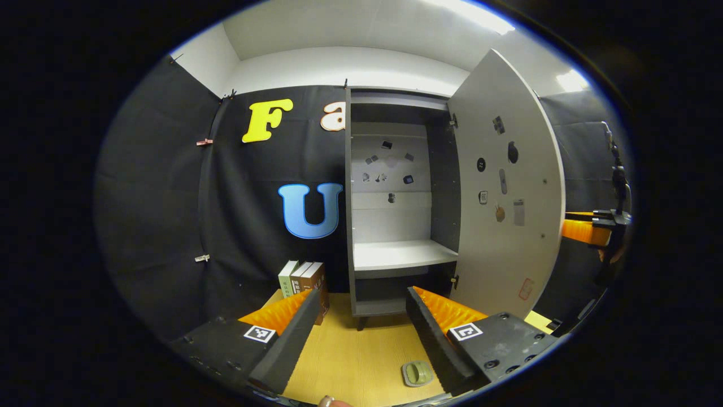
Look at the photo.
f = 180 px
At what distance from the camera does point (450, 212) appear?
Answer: Close to 61.4 centimetres.
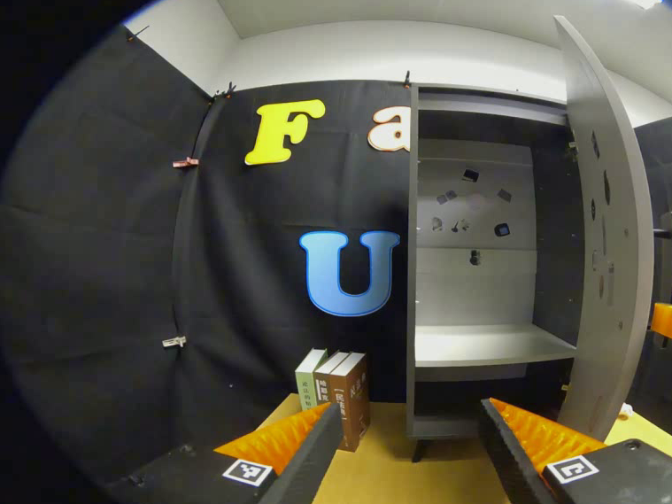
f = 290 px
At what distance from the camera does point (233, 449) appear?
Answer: Close to 9.1 centimetres.
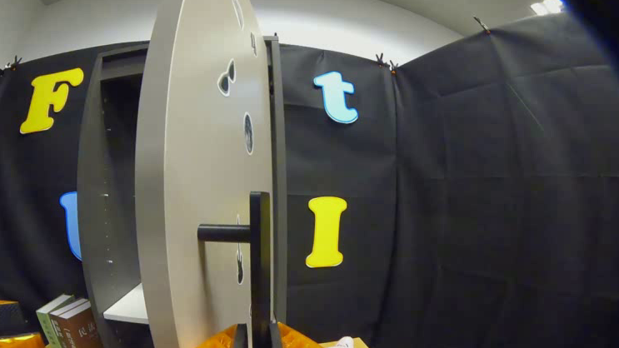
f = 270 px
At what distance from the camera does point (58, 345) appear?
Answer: Close to 30.8 centimetres.
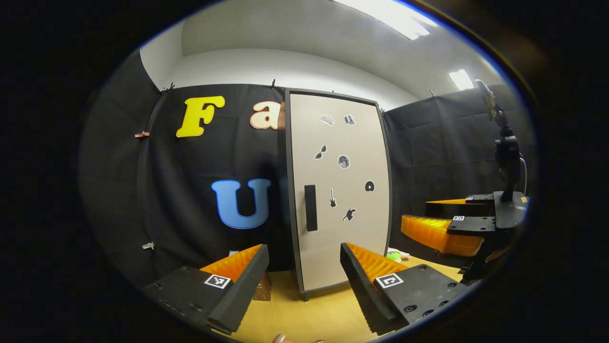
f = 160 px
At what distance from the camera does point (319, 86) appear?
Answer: Close to 110.8 centimetres.
